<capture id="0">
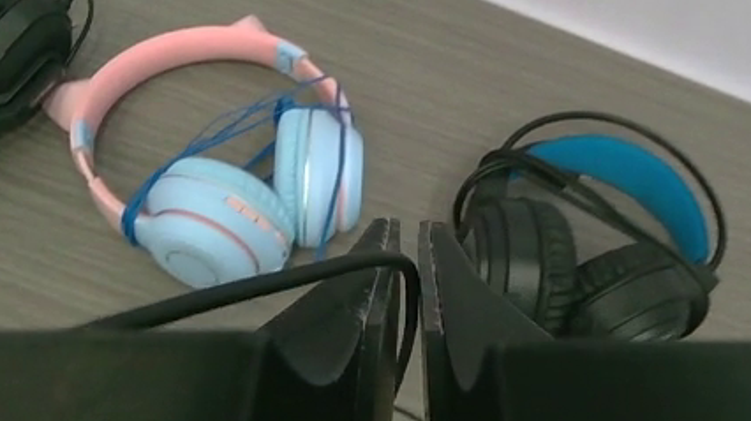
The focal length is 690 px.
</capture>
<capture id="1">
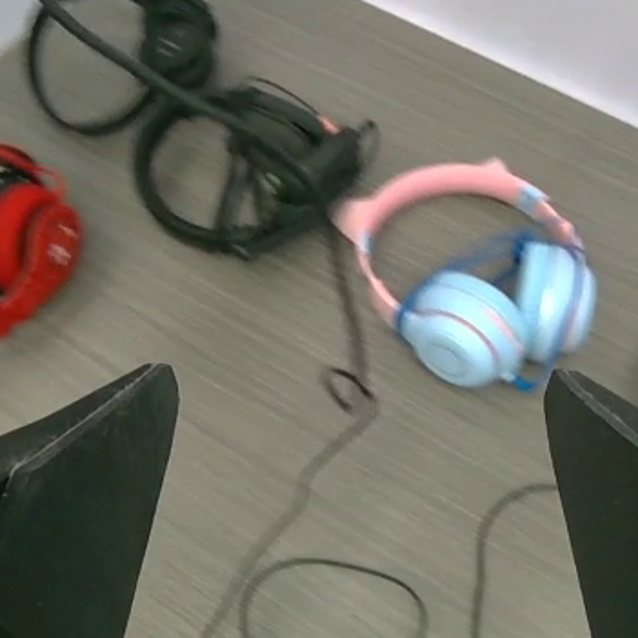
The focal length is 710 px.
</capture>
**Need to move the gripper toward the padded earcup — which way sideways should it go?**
right

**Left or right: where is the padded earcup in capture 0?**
right

